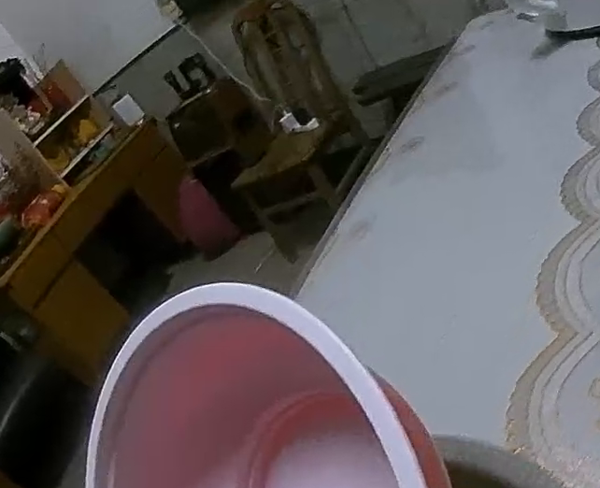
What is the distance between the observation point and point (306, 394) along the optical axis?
0.513 ft

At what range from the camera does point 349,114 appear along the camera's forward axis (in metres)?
2.259

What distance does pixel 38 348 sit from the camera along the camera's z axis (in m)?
2.390

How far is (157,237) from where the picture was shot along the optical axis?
9.945ft

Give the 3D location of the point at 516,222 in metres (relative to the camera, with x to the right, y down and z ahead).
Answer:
(0.137, -0.017, 0.353)

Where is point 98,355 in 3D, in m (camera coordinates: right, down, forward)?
(-0.948, 0.468, 2.532)

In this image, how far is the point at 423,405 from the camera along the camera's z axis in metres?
0.279

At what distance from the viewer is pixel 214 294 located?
0.134 meters

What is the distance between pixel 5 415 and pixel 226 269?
120.3cm

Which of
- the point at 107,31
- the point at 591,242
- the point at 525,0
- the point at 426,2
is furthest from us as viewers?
the point at 107,31

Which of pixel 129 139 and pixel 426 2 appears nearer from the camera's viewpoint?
pixel 426 2

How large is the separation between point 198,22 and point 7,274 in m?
1.334

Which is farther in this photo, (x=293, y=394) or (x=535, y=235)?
(x=535, y=235)

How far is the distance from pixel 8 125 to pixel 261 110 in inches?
52.25

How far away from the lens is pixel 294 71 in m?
2.290

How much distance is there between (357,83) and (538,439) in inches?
80.12

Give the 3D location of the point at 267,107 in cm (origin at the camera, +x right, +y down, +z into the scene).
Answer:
(-15.6, -60.0, 248.3)

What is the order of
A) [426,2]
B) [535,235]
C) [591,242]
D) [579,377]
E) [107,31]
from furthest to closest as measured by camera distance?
1. [107,31]
2. [426,2]
3. [535,235]
4. [591,242]
5. [579,377]

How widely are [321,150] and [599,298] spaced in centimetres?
188.8

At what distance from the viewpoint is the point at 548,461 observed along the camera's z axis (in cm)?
21.2

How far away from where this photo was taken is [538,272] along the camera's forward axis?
0.304 meters

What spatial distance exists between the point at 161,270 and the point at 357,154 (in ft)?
4.320

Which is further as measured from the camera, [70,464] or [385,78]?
[70,464]
